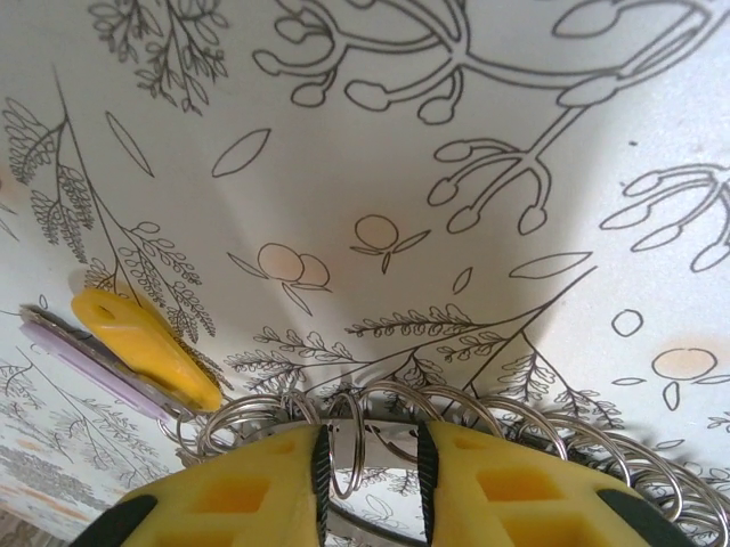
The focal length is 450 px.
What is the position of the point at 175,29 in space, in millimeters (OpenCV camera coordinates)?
(-23, -29, 53)

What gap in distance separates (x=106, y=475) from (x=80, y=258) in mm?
207

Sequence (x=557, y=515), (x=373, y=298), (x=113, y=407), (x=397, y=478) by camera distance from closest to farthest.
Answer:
(x=557, y=515)
(x=373, y=298)
(x=397, y=478)
(x=113, y=407)

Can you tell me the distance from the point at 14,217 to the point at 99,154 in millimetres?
35

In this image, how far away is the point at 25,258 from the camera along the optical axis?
99mm

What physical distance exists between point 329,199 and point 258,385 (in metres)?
0.068

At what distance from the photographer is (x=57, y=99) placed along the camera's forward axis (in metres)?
0.065

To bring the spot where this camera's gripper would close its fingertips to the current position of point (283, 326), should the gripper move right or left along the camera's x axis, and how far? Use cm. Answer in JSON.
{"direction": "left", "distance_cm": 1.9}

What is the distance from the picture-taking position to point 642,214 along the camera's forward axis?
5.5 cm

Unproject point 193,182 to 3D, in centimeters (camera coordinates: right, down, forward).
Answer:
(-2.8, -1.4, 7.0)

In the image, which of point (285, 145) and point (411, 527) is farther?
point (411, 527)

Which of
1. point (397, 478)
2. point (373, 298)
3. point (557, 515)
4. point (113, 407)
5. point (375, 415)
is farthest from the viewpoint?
point (113, 407)

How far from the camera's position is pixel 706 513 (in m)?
0.101

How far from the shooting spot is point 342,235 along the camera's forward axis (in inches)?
2.77

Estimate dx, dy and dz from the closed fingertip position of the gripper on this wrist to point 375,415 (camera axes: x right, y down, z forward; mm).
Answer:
(1, 0, 18)

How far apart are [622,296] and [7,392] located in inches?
8.57

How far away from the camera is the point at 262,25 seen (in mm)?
50

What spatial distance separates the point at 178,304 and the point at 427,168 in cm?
6.6

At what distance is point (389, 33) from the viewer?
1.87 inches

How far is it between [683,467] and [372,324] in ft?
0.246

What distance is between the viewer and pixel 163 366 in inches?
4.34

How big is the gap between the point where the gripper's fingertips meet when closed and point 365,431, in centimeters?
1.8

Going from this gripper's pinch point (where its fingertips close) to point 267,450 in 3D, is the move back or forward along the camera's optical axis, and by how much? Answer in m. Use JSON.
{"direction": "back", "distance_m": 0.017}

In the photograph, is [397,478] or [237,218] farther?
[397,478]

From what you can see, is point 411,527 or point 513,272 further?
point 411,527

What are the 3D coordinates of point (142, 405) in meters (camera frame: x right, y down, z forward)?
(-0.068, 0.040, 0.132)

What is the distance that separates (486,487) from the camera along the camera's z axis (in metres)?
0.069
